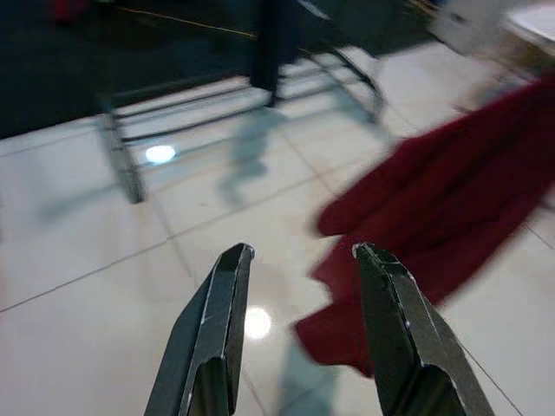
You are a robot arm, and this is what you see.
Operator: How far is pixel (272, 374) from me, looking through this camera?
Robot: 34.6 in
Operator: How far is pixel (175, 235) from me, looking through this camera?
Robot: 40.9 in
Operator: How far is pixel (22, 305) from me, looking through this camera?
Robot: 34.5 in
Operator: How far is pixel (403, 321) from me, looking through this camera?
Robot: 2.9 in
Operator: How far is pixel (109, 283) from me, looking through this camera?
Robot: 36.7 in
